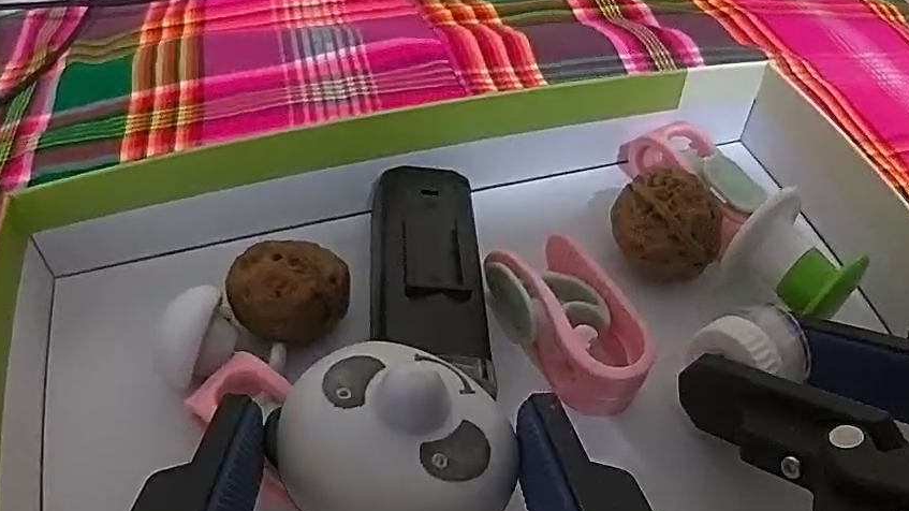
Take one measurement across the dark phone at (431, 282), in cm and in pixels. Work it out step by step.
Real span: about 2.6 cm
Endpoints: (371, 290), (481, 276)
Apparent span = sqrt((481 - 371)^2 + (290 - 276)^2) = 111 px
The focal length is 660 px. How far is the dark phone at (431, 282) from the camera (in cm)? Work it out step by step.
Distance from the camera = focal length * real span / apparent span = 660 * 2.6 / 111 = 15.5 cm
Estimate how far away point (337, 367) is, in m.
0.119
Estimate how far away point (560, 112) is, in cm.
18.5
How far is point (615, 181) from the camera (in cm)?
20.1
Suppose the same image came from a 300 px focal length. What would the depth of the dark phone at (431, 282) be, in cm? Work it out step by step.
Distance from the camera = focal length * real span / apparent span = 300 * 2.6 / 111 = 7.0 cm
